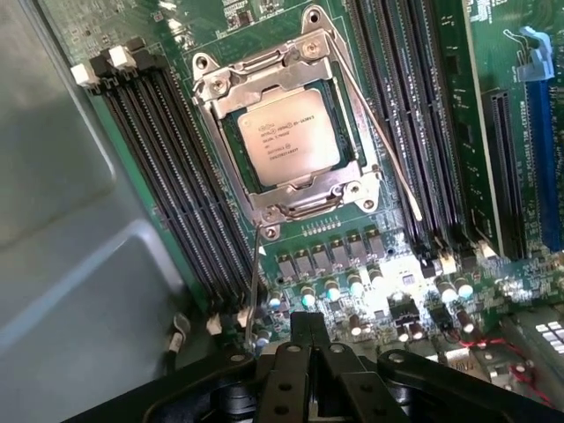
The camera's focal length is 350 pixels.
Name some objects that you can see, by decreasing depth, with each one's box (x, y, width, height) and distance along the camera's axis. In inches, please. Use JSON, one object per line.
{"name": "cylindrical capacitor", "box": [256, 330, 15, 17], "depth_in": 8.7}
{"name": "cylindrical capacitor", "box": [349, 315, 12, 21], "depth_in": 8.4}
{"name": "cylindrical capacitor", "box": [269, 291, 13, 17], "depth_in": 8.3}
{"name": "cylindrical capacitor", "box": [409, 322, 15, 18], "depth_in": 8.1}
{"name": "cylindrical capacitor", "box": [397, 326, 12, 17], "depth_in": 8.0}
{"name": "cylindrical capacitor", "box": [456, 309, 19, 24], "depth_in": 8.0}
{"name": "cylindrical capacitor", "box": [301, 286, 14, 21], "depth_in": 7.9}
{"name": "cylindrical capacitor", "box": [324, 279, 16, 23], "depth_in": 7.8}
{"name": "cylindrical capacitor", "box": [367, 264, 17, 21], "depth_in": 7.8}
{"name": "cylindrical capacitor", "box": [347, 273, 17, 24], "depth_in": 7.7}
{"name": "cylindrical capacitor", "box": [435, 278, 23, 25], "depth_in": 7.7}
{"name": "cylindrical capacitor", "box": [454, 278, 19, 21], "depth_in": 7.6}
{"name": "red wire", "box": [460, 338, 94, 70], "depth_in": 7.3}
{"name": "black expansion slot", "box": [90, 48, 161, 264], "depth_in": 6.8}
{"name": "silver CPU processor", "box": [192, 5, 189, 234], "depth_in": 6.5}
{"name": "green motherboard", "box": [39, 0, 525, 344], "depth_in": 6.2}
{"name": "metal CPU socket bracket", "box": [192, 5, 189, 234], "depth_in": 6.1}
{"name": "black expansion slot", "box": [482, 90, 45, 171], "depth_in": 6.1}
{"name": "black expansion slot", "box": [346, 0, 78, 250], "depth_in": 6.1}
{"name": "blue expansion slot", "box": [526, 80, 35, 172], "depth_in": 6.1}

